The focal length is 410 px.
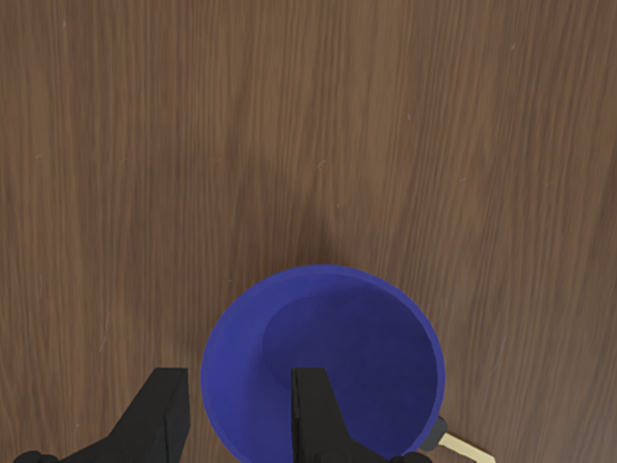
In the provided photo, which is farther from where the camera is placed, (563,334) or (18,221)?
(563,334)

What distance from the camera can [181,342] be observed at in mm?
195

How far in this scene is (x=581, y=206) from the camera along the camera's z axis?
19.6cm

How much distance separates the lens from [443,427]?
208mm

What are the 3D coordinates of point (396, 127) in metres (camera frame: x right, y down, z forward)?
(0.038, -0.045, 0.184)

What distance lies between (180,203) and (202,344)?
6.9 cm

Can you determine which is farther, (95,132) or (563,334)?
(563,334)

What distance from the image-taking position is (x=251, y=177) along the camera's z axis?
7.23 inches

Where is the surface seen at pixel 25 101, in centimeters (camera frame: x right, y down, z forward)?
(-12.5, -5.7, 17.1)

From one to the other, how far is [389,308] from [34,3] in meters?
0.198

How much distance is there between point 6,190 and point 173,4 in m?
0.112

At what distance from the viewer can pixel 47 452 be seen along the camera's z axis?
0.201 metres

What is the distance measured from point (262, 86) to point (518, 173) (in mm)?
119

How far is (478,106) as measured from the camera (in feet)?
0.607

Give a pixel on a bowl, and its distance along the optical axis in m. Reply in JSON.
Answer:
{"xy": [335, 335], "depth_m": 0.195}

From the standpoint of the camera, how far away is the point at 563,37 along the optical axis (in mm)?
182

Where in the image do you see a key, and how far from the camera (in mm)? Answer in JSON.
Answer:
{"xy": [453, 443], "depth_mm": 211}

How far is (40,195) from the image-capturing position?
179 millimetres
